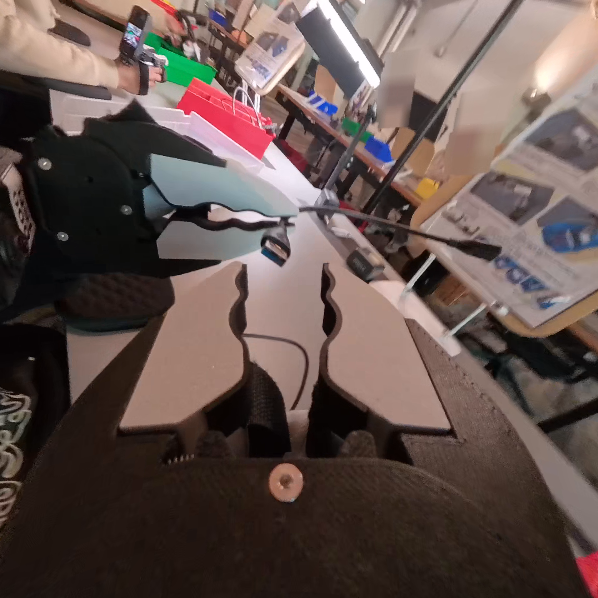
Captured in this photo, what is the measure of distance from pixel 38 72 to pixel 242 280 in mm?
889

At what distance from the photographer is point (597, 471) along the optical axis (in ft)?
6.866

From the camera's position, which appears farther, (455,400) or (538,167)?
(538,167)

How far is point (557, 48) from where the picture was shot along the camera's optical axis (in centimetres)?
367.1

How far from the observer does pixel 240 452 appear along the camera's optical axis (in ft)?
0.919

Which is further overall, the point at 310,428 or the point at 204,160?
the point at 310,428

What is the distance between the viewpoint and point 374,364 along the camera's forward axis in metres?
0.079

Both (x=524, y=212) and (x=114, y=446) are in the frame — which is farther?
(x=524, y=212)

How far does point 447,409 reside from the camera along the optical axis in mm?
70

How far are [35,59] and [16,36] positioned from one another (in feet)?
0.132

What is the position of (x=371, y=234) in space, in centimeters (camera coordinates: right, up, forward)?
(72.4, 66.4, 294.6)

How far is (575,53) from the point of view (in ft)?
12.674

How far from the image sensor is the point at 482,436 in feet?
0.213

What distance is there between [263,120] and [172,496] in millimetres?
1192

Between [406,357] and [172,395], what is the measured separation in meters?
0.062

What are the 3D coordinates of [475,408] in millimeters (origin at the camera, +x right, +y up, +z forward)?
(41, -25, 70)

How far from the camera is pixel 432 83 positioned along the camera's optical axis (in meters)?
4.603

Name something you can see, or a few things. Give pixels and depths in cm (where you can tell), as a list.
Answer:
- small black hub (364, 264): 68.6 cm
- red bin (228, 115): 81.7 cm
- thin black cable (307, 364)
- white table (277, 312): 46.8 cm
- plug (277, 244): 16.1 cm
- instruction board (555, 219): 50.5 cm
